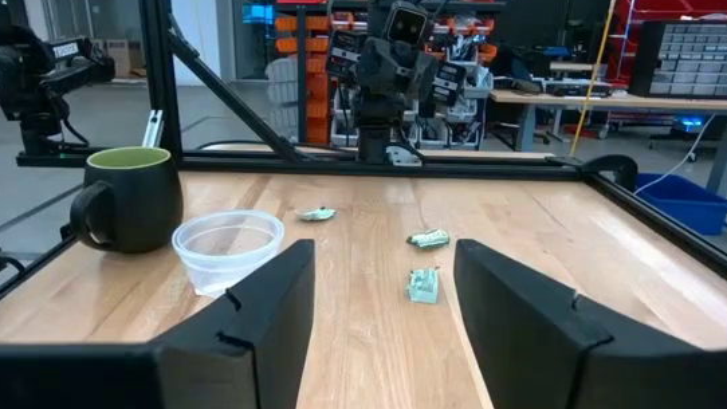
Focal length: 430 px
> For alignment with the dark green mug, would you move the gripper left or right?
Looks like left.
> Where does the handle seen at (93,212) sit, left or right, with respect to the gripper?
Left, I think.
